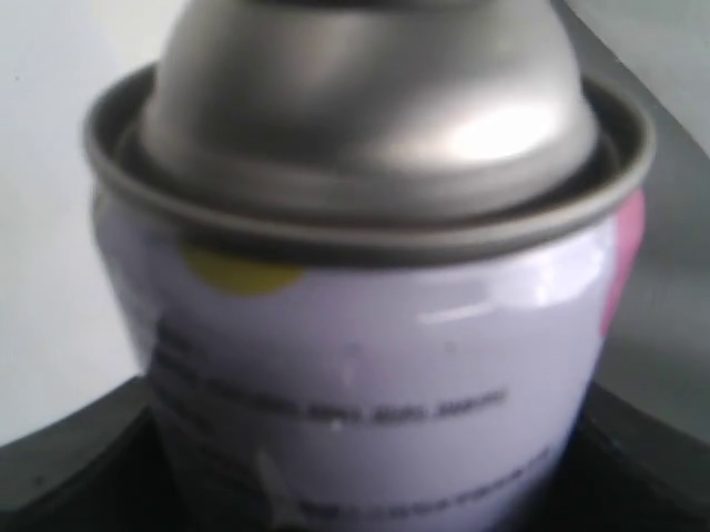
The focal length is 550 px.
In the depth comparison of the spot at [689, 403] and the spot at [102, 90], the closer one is the spot at [102, 90].
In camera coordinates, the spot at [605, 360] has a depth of eighty-six centimetres.
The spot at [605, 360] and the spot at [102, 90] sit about eighty-one centimetres from each other.
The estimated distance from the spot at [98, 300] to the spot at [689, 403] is eighty-three centimetres.
